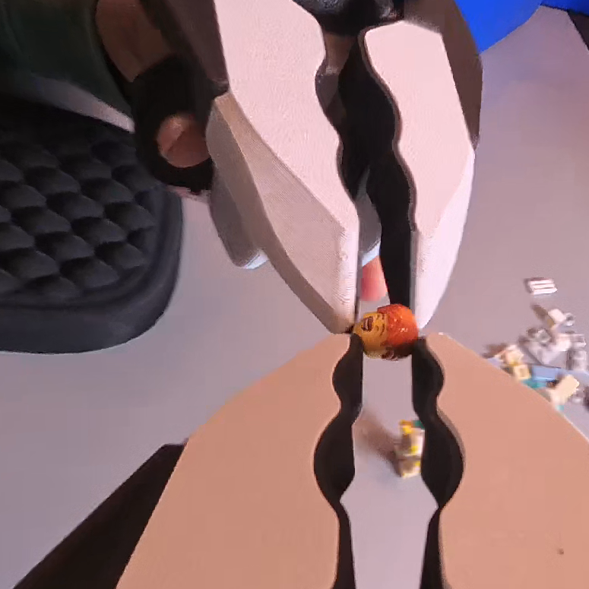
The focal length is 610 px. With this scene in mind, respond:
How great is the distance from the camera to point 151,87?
0.580ft

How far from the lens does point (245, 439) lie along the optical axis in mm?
96

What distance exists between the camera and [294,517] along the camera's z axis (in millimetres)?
80

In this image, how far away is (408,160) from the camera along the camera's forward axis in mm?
152

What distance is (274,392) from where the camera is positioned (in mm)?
108

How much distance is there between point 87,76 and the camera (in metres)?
0.29

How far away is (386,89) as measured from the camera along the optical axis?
0.536ft

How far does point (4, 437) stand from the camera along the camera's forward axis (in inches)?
9.51
